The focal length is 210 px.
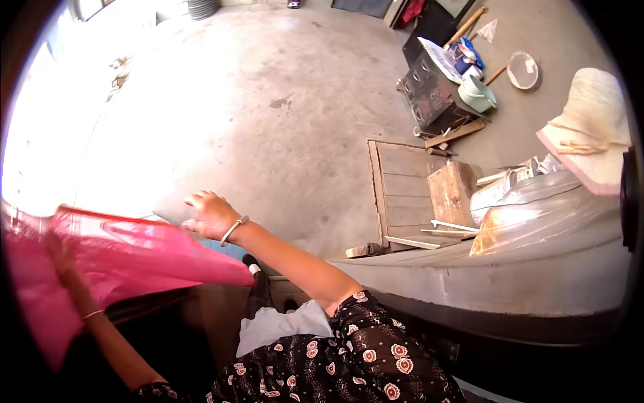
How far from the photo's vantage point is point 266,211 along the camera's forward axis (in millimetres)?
1293

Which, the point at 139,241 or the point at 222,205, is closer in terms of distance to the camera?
the point at 222,205

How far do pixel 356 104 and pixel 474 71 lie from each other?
1141 millimetres

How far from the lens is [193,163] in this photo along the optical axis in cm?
127.5

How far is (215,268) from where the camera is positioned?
69.2 cm

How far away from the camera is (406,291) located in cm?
42.6

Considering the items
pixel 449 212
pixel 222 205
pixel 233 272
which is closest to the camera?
pixel 222 205

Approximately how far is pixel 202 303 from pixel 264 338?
0.941m

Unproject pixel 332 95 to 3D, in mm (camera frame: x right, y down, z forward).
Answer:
(98, -923, 1668)

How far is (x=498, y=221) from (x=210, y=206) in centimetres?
57.1

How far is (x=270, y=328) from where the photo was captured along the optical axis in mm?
421

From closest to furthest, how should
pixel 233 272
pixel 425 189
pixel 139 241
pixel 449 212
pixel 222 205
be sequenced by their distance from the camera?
pixel 222 205
pixel 139 241
pixel 233 272
pixel 449 212
pixel 425 189

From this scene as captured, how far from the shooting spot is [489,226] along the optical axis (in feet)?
1.171

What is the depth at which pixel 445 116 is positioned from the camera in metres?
1.375

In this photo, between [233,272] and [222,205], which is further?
[233,272]

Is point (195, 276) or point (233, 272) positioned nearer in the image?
point (195, 276)

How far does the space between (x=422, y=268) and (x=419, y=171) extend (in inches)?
59.17

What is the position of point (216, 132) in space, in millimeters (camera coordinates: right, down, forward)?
(-783, -507, 1354)

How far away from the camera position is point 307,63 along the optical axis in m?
1.711

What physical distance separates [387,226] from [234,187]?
1.126 meters

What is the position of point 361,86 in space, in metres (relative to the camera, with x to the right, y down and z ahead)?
(0.390, -1.109, 1.778)

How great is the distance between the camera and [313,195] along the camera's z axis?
4.532ft

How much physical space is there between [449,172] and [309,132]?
1.134m
